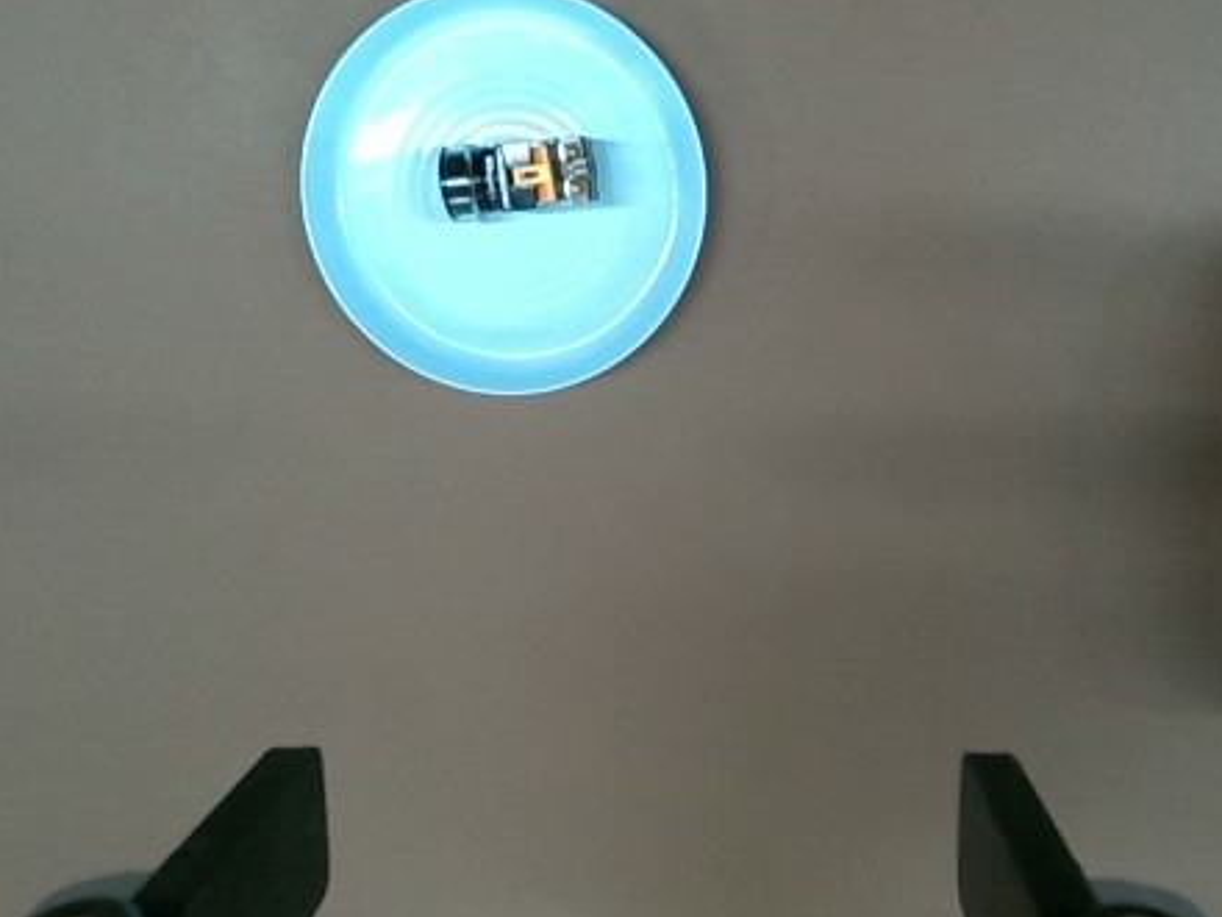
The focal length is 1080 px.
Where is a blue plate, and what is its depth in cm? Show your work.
Location: (512, 315)
Endpoints: (301, 187), (709, 187)
Span in the image = 709 - 301 = 408 px
Physical span ~ 18.6 cm
Distance = focal length * physical span / span in the image = 1080 * 18.6 / 408 = 49.2 cm
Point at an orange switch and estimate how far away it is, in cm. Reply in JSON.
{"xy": [523, 179], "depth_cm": 47.0}
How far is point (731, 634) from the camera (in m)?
0.551
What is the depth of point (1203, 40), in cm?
49.2
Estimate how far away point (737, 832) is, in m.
0.573
